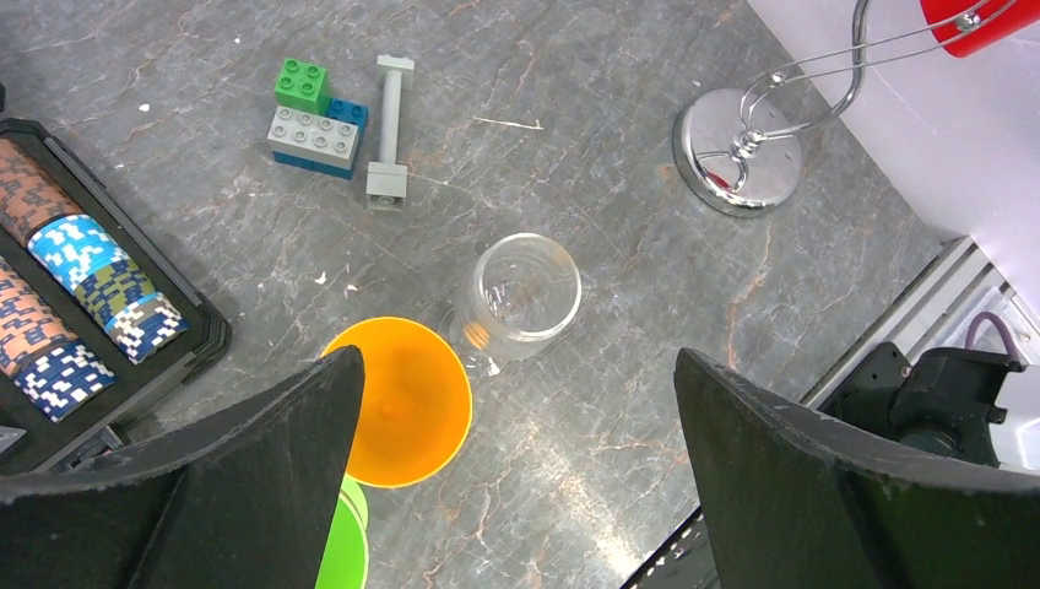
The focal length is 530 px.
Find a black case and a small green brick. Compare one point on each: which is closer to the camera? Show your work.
Black case: pixel (146, 381), depth ≈ 34.0 cm
Small green brick: pixel (301, 86), depth ≈ 40.8 cm
Compare the depths: 34.0 < 40.8
Answer: black case
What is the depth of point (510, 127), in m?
0.517
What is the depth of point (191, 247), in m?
0.415
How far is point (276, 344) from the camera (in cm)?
41.3
